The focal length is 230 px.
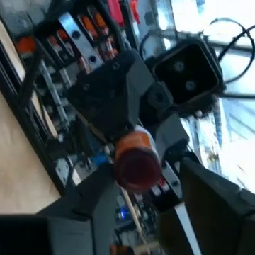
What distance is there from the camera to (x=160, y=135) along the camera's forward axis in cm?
15.9

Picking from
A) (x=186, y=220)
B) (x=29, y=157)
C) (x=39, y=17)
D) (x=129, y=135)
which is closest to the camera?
(x=129, y=135)

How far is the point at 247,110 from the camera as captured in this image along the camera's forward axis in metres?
3.560

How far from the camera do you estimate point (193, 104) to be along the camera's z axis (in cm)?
20.3

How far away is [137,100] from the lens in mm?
134

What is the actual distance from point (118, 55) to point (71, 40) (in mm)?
40

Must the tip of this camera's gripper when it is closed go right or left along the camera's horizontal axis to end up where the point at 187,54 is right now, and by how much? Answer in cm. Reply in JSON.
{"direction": "right", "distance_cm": 3.9}

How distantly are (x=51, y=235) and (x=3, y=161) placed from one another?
39.5cm

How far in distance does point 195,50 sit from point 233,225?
0.156m

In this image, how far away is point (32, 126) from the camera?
0.482 m

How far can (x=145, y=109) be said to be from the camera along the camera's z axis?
183 millimetres

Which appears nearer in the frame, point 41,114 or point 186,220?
point 186,220

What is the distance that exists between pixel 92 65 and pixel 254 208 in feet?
0.439

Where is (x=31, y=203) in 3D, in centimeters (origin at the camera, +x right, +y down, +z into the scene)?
(-17.7, 14.1, 42.0)

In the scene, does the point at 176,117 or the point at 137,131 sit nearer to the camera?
the point at 137,131

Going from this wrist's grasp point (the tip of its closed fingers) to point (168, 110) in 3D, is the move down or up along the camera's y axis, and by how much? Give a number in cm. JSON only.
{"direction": "up", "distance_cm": 3.2}

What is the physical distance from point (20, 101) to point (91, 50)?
0.350 metres

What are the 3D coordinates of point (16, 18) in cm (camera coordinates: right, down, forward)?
(-105.0, -103.0, 213.7)

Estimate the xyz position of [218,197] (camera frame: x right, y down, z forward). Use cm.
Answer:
(2.8, 2.2, 7.0)

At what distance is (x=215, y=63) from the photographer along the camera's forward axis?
0.619 feet

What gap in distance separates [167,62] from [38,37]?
4.10 inches

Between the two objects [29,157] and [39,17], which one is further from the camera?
[39,17]

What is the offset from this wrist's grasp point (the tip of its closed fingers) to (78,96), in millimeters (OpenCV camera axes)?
(-44, -41, 49)

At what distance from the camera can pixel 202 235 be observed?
83 millimetres

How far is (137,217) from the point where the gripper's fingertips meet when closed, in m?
2.781

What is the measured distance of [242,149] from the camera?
3.739m

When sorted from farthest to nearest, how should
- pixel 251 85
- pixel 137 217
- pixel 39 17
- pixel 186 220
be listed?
pixel 251 85 → pixel 137 217 → pixel 39 17 → pixel 186 220
